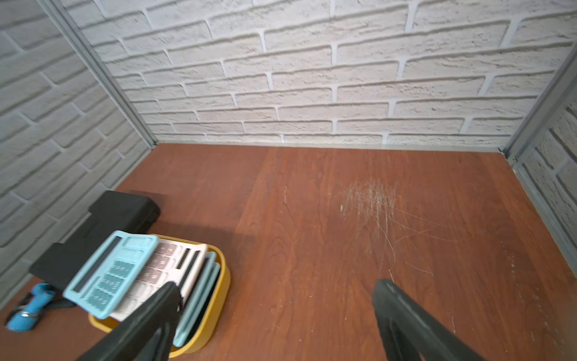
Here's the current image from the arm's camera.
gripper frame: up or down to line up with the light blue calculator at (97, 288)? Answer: down
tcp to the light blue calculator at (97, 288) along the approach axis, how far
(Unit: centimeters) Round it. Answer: 15 centimeters
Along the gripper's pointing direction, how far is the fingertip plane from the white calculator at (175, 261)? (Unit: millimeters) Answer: 181 millimeters
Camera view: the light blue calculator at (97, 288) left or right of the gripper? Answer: left
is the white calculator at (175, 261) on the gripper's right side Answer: nope
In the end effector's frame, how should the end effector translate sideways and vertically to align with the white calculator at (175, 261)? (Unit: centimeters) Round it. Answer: left 17 centimeters, down 18 centimeters
